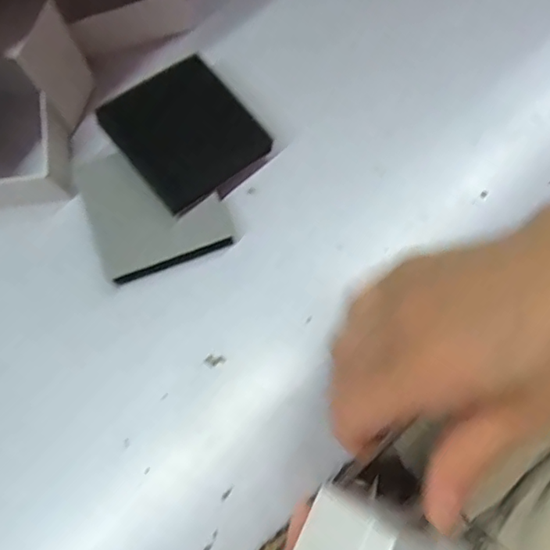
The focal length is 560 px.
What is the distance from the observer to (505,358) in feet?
0.618

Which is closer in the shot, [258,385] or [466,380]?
[466,380]

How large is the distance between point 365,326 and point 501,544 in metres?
0.164

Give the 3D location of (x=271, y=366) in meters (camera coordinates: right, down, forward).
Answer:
(-0.002, 0.045, 0.276)

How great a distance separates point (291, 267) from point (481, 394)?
0.128 meters

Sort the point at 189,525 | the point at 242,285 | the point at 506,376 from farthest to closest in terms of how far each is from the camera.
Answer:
the point at 242,285
the point at 189,525
the point at 506,376

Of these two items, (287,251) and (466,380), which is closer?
(466,380)

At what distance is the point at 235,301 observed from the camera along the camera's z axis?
0.935ft

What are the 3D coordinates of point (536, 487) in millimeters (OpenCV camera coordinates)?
(141, 115, 303)

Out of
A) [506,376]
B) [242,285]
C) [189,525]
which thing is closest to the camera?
[506,376]

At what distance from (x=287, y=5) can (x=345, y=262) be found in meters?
0.150

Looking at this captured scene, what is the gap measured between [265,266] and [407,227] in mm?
77

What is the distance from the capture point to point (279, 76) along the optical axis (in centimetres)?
31.1

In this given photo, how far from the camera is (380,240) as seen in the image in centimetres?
29.5

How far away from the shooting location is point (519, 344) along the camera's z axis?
0.189 metres

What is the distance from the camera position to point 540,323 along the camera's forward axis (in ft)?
0.624

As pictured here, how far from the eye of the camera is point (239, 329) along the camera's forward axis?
282 millimetres

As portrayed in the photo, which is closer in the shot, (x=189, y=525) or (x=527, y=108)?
(x=189, y=525)

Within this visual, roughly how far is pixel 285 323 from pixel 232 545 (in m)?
0.105

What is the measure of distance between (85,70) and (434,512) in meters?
0.270

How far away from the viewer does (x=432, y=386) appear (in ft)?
0.640

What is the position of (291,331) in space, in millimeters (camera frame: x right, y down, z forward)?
(8, 28, 281)

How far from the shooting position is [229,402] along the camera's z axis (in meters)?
0.274
